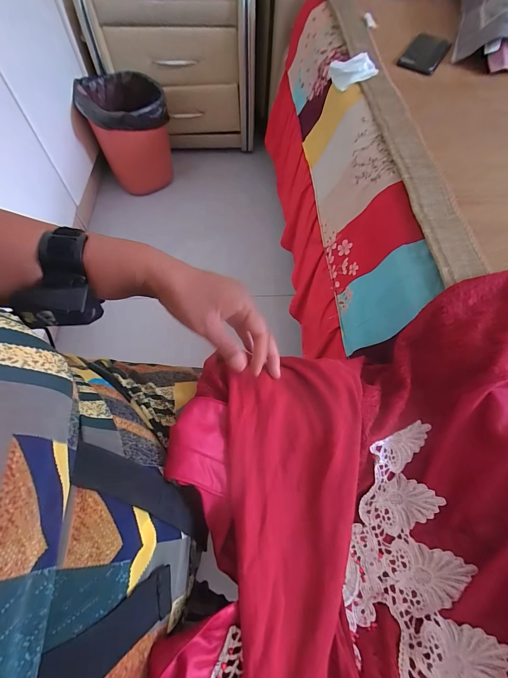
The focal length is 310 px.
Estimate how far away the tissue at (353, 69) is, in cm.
61.6
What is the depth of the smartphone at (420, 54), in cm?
62.4
